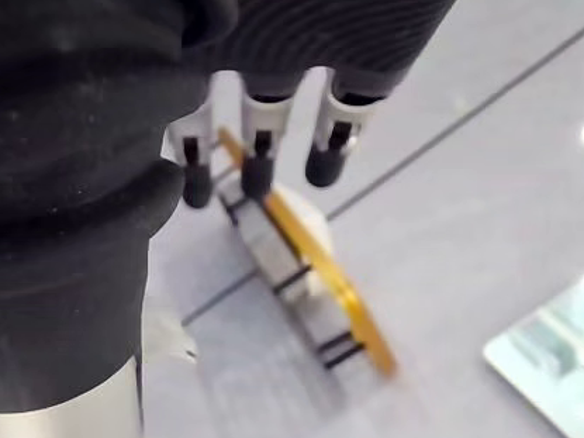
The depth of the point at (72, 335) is 6.4 cm.
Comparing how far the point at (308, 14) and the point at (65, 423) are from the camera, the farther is the point at (308, 14).
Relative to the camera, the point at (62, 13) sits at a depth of 4.3 cm.
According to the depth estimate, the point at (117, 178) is 5.9 cm from the camera.
